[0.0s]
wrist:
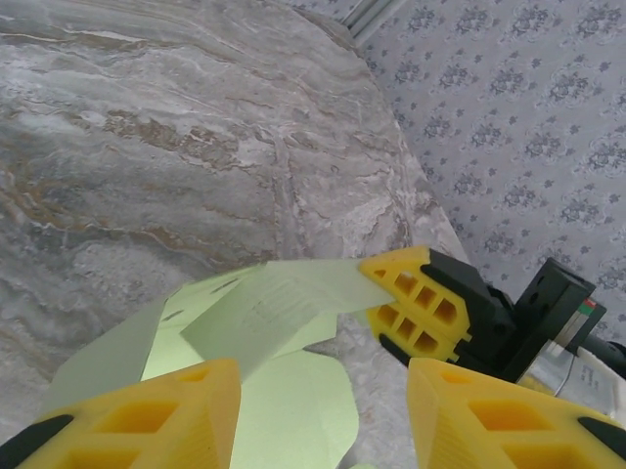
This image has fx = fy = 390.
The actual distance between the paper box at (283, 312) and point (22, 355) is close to 169mm.
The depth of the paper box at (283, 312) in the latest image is 140mm.
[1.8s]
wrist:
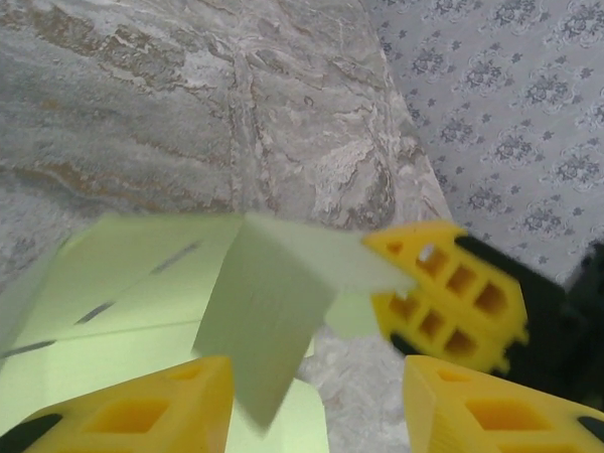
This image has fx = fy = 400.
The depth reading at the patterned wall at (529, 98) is 541mm.
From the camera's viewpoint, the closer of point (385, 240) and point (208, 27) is point (385, 240).
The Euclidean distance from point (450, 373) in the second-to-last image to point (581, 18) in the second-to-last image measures 658mm.
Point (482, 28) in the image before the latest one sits 610mm from the camera.
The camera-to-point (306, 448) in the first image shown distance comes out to 300mm.
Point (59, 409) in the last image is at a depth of 66mm.
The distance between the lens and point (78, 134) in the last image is 226mm.
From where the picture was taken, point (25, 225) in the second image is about 195mm away.
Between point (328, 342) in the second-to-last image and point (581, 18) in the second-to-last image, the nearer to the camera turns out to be point (328, 342) in the second-to-last image.
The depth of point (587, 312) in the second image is 130mm.
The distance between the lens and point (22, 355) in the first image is 208mm.
